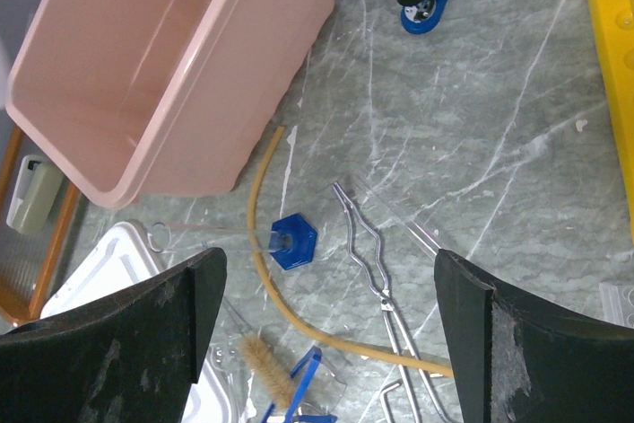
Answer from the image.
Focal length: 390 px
Question: My fingers vs the pink tub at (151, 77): how far apart, left to right?
Answer: Left 227 mm.

Question: Say the depth of the pink tub.
Answer: 463 mm.

Question: Are my finger tips less than 130 mm off from the tan hose?
Answer: No.

